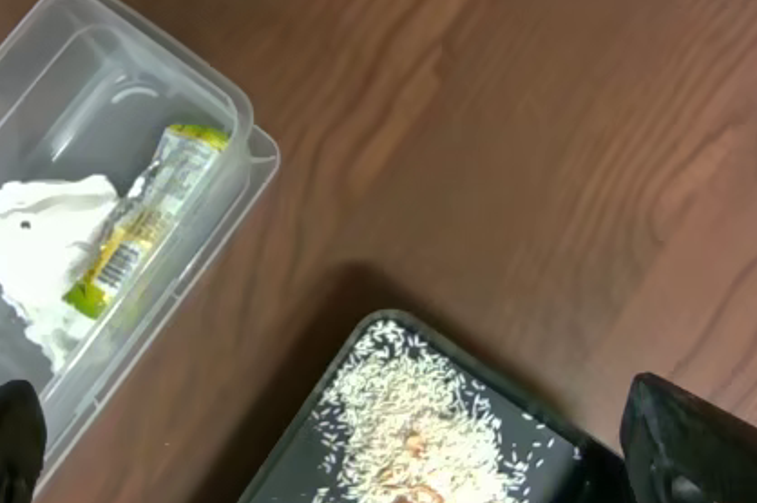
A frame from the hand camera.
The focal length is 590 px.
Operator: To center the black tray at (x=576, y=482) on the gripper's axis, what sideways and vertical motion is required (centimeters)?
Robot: 16 right / 23 down
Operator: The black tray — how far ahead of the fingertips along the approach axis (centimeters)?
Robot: 19
